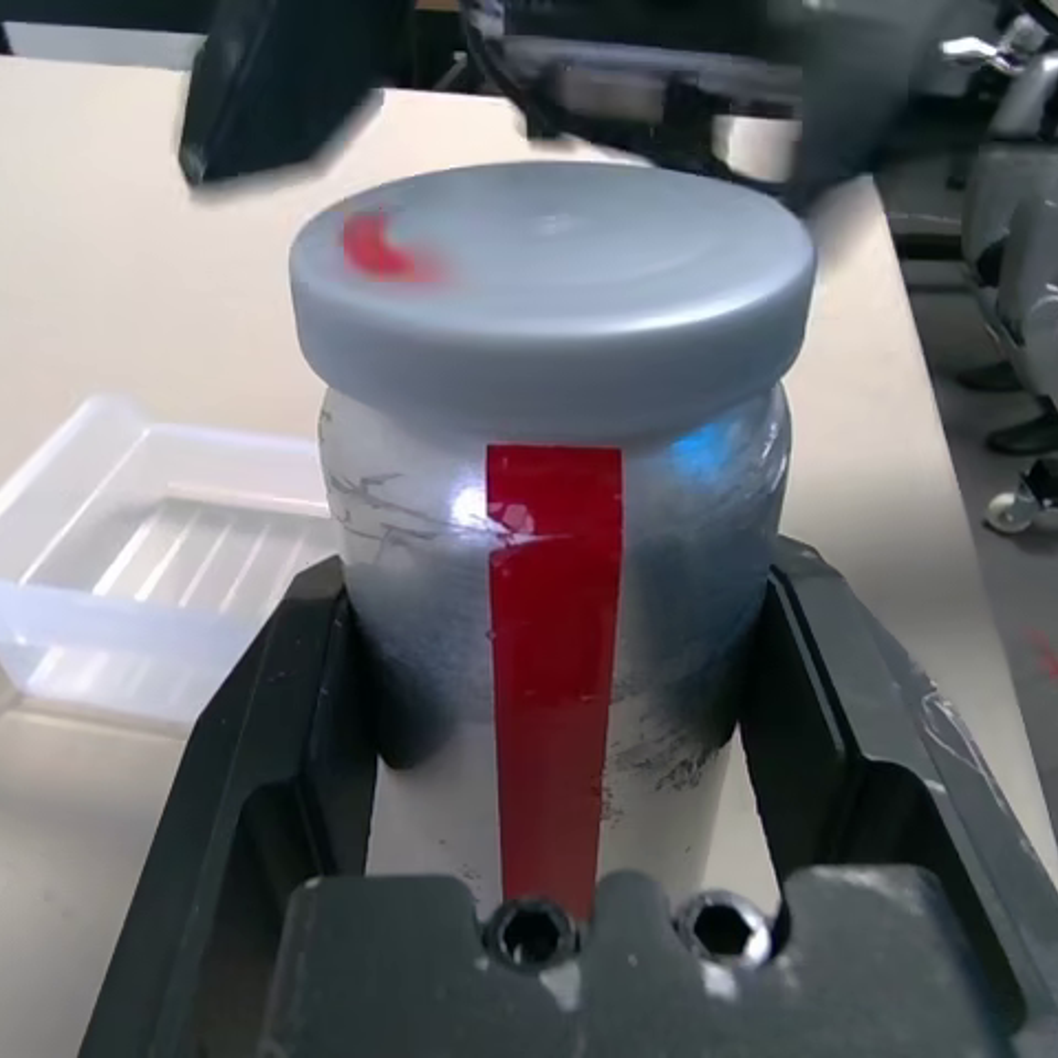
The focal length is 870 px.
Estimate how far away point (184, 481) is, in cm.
29.3
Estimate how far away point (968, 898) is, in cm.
6.7
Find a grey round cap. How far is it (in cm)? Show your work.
Location: (525, 298)
Edges: (294, 303), (807, 303)
Size in pixels = 807 - 294 = 513 px
True size ≈ 4.6 cm
Depth = focal length * true size / size in pixels = 870 * 4.6 / 513 = 7.8 cm
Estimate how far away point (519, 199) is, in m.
0.095
